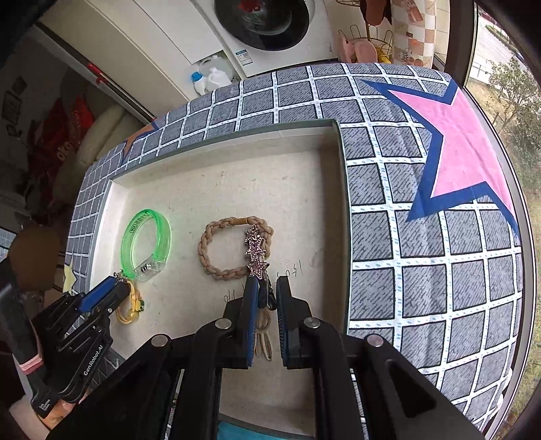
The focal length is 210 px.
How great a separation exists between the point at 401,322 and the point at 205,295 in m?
0.15

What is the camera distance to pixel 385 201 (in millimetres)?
129

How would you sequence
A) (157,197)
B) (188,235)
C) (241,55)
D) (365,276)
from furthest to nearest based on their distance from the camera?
(241,55) → (157,197) → (188,235) → (365,276)

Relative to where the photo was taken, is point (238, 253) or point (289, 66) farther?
point (289, 66)

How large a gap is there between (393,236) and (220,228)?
131 mm

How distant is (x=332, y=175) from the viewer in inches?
5.76

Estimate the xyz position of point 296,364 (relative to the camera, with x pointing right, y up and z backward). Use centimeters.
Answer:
(1.1, -4.7, -6.3)

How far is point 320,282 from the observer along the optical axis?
0.13m

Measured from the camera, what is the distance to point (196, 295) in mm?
160

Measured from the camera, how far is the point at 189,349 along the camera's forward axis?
0.07 meters

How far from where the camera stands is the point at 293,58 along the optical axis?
2.899 ft

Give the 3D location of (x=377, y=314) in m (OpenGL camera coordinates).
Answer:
(0.073, -0.053, -0.112)

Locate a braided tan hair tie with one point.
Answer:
(233, 247)

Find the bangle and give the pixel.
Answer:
(145,244)

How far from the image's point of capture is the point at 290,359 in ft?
0.20

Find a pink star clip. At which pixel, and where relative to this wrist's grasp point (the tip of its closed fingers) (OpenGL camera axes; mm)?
(256,250), offset (-7, 23, -14)

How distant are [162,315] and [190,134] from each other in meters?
0.21

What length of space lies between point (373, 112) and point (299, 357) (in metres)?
0.20

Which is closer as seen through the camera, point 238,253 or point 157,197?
point 238,253

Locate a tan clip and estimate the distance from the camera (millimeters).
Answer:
[263, 338], 129 millimeters

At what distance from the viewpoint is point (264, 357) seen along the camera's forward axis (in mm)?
128
